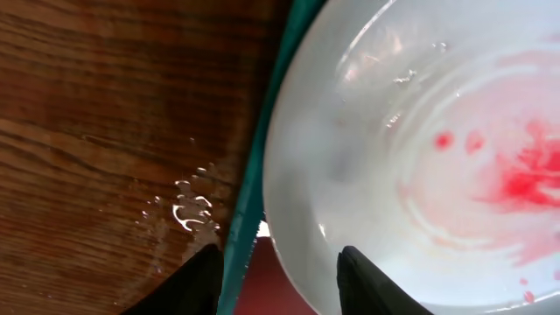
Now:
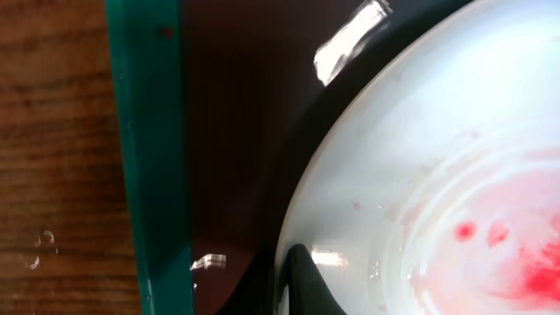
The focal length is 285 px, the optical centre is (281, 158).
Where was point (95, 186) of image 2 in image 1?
[209, 113]
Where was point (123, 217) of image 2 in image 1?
[223, 145]
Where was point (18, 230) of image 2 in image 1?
[131, 134]
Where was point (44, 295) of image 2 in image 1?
[132, 194]
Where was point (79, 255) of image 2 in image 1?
[173, 167]
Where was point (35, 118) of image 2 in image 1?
[180, 42]
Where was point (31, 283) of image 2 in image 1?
[125, 181]
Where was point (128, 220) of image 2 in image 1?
[226, 148]
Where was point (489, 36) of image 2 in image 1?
out of view
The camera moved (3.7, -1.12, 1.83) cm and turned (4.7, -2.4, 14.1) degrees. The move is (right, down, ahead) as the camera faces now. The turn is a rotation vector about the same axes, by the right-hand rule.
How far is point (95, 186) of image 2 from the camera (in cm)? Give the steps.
Match in image 1: (209, 113)
Lens distortion: small
Without the rotation = (209, 113) rotated by (-4.7, 2.4, -14.1) degrees = (216, 154)
Disparity in x = 216 - 95 = 121 px
Pixels from centre = 216 - 281 = -65 px
Depth = (focal length * move right - pixels from centre * move ahead) / disparity = (285 * 3.7 - (-65) * 1.83) / 121 = (1054.5 - (-118.95)) / 121 = 1173.45 / 121 = 9.7 cm
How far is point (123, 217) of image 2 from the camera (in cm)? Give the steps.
Match in image 1: (223, 145)
Lens distortion: small
Without the rotation = (223, 145) rotated by (-4.7, 2.4, -14.1) degrees = (237, 181)
Disparity in x = 237 - 123 = 114 px
Pixels from centre = 237 - 281 = -44 px
Depth = (focal length * move right - pixels from centre * move ahead) / disparity = (285 * 3.7 - (-44) * 1.83) / 114 = (1054.5 - (-80.52)) / 114 = 1135.02 / 114 = 10.0 cm
